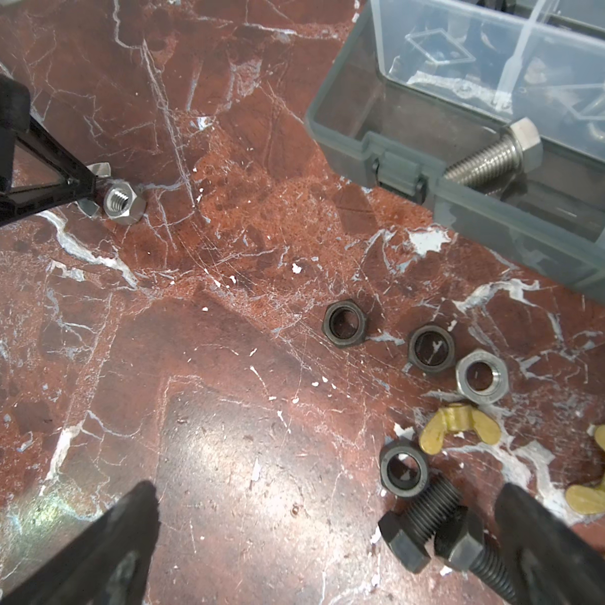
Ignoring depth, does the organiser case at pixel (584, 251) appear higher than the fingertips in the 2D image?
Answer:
Yep.
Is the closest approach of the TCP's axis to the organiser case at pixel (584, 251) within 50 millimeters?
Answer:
Nope
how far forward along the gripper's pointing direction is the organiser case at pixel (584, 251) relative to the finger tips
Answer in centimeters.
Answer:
6.4 centimeters along the approach axis.
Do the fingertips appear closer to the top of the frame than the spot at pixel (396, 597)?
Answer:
Yep.
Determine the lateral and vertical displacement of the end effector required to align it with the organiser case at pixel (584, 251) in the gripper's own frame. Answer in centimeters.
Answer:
Shift 10.3 centimeters to the right and 4.5 centimeters up.
